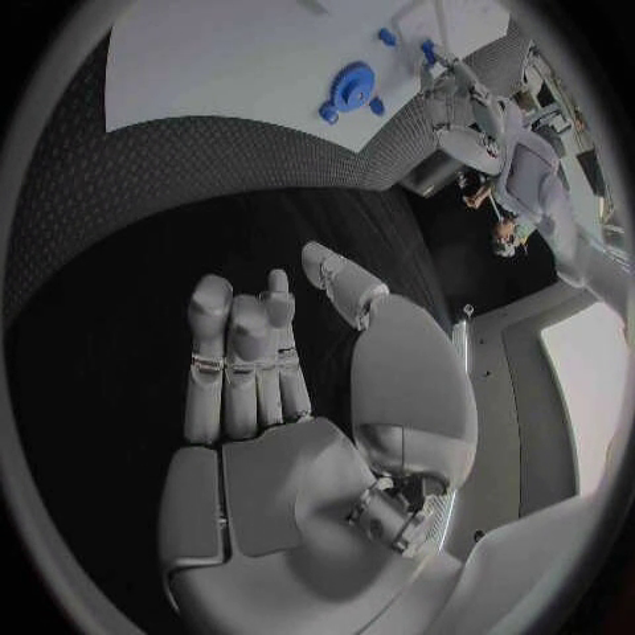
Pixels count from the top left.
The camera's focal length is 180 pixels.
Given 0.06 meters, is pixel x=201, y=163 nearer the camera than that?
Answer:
nope
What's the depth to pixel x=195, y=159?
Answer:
13.9 centimeters or so.
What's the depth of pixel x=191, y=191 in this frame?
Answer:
About 17.1 centimeters from the camera.
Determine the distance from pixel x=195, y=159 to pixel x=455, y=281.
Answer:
About 315.2 centimeters, straight-line.
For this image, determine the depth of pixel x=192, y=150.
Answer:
I'd say 12.7 centimeters.
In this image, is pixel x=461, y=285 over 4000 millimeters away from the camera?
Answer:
nope
